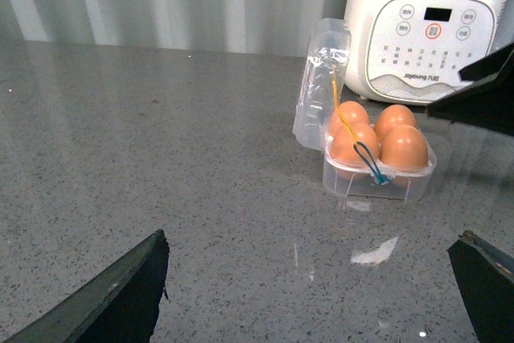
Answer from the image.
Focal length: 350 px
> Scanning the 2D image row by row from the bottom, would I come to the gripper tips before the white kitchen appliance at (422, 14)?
yes
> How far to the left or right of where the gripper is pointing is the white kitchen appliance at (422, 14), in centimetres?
right: 17.0 cm
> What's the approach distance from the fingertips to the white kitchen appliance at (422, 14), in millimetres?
386 mm
